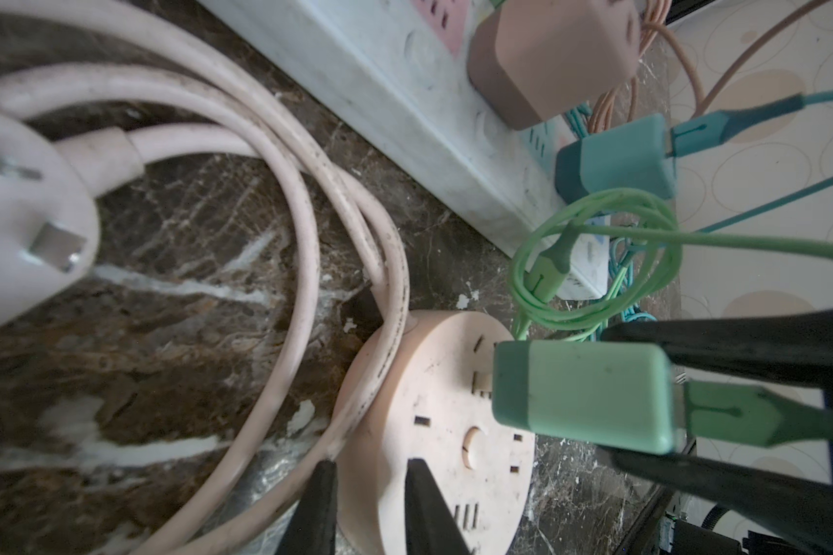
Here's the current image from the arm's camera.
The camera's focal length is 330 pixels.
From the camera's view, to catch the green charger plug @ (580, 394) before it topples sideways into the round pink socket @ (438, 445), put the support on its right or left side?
Left.
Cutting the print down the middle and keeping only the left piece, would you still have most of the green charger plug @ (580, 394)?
No.
